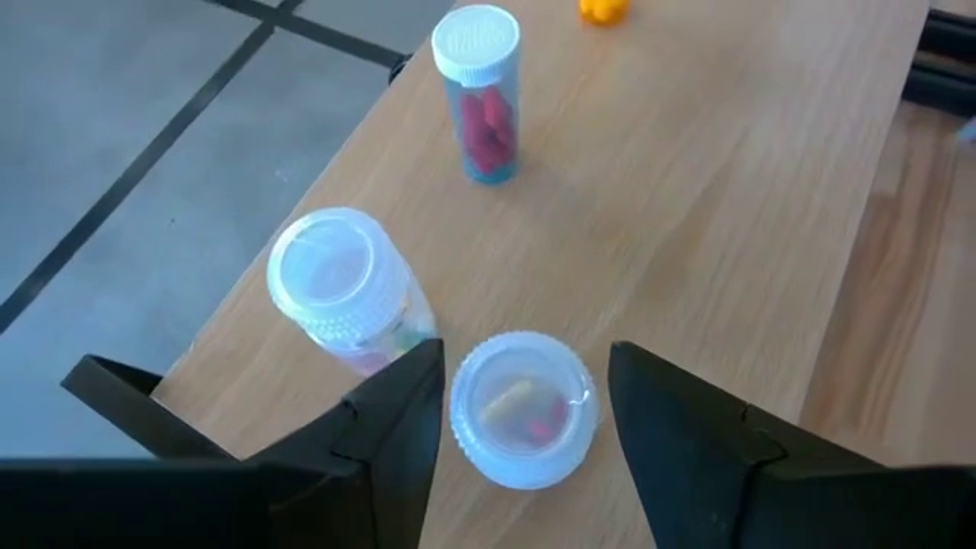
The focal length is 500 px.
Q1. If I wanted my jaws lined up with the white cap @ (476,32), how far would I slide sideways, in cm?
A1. 1.5 cm left

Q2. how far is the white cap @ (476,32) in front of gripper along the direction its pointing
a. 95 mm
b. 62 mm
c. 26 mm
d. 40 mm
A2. b. 62 mm

